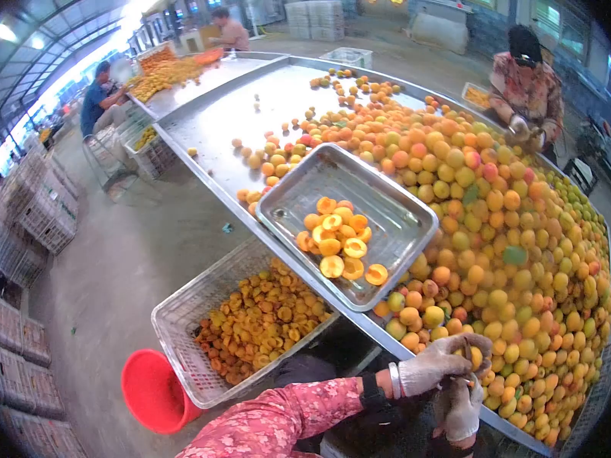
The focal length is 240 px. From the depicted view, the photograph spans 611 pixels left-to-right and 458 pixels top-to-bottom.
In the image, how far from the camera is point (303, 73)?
1.210 m

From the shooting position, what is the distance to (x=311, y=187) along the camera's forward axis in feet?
1.878

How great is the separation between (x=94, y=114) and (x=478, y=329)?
9.518 feet

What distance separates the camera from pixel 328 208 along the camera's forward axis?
52.9 centimetres

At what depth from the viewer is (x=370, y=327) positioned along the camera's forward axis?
39.0 centimetres

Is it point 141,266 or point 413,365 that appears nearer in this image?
point 413,365

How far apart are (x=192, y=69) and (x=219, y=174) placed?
178.3cm

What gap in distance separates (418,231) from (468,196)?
13.8 cm

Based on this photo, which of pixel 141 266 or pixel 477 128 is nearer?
pixel 477 128

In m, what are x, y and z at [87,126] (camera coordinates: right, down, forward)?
(-1.999, -0.921, 1.279)

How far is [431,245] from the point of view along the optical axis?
44.3cm

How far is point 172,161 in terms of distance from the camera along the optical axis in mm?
1366

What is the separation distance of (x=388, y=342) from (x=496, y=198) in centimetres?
35.8

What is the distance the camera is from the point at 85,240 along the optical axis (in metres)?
1.094

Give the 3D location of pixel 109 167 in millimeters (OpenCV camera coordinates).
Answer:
(-1737, -535, 1488)

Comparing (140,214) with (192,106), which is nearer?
(192,106)

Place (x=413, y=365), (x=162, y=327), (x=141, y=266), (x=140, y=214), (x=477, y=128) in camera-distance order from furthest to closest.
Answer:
1. (x=140, y=214)
2. (x=141, y=266)
3. (x=162, y=327)
4. (x=477, y=128)
5. (x=413, y=365)

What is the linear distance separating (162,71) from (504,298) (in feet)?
9.953

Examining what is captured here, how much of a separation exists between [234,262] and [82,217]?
158.4cm

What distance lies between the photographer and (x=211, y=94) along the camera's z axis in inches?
46.47

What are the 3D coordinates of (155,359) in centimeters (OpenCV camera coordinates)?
(-44.4, 39.7, 51.9)

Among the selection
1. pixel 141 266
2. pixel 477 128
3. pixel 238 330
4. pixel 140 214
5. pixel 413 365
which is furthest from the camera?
pixel 140 214

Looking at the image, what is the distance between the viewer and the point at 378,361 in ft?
1.566
